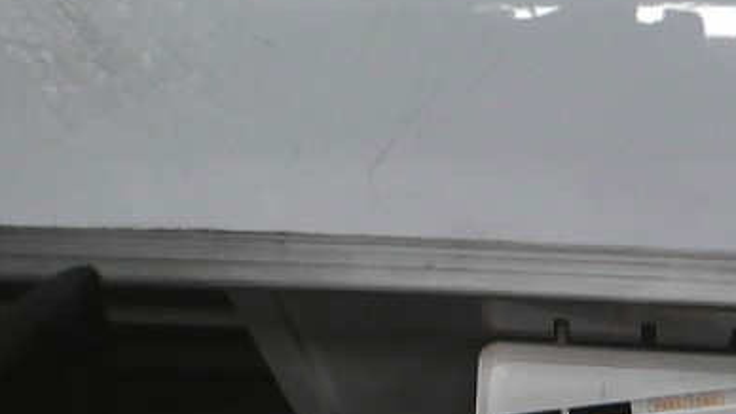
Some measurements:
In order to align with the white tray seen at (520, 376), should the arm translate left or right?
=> right
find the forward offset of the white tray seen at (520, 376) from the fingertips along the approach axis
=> 10.2 inches
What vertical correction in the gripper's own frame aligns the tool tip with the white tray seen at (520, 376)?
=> 8.4 inches down
